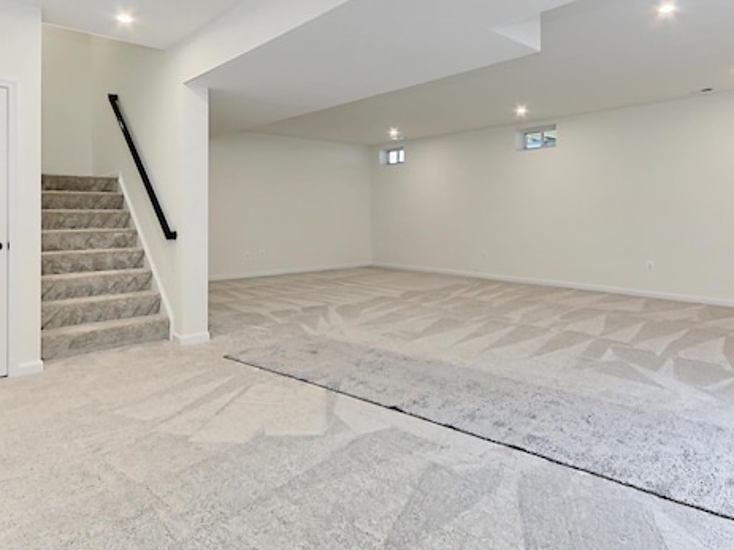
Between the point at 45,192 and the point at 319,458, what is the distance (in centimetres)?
460

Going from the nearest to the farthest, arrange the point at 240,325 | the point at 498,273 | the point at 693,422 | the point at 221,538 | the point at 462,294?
the point at 221,538
the point at 693,422
the point at 240,325
the point at 462,294
the point at 498,273

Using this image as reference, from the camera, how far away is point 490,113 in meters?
7.22

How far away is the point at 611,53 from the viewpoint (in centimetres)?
443

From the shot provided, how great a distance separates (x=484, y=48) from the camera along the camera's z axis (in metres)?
3.46

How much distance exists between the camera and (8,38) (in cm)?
367

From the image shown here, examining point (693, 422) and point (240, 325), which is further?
point (240, 325)

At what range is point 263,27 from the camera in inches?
135

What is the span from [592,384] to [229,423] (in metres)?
2.33

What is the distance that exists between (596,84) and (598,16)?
85.6 inches

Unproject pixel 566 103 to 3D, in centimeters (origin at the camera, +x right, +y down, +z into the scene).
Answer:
(269, -230, 657)

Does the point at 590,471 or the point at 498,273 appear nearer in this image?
the point at 590,471

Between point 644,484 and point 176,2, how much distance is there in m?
4.07

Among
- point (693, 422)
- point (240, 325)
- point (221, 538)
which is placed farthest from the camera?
point (240, 325)

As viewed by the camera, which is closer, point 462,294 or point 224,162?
point 462,294

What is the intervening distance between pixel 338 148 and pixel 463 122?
3043 millimetres

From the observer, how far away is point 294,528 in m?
1.92

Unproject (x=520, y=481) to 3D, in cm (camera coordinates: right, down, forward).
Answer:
(67, 89, 219)

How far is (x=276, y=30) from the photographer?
3.33 meters

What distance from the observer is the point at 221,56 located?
3.93 m

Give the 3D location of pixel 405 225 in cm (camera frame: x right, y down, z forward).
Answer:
(79, -99, 1013)

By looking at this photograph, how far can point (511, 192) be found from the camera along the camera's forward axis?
326 inches

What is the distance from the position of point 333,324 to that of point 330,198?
5.22 metres
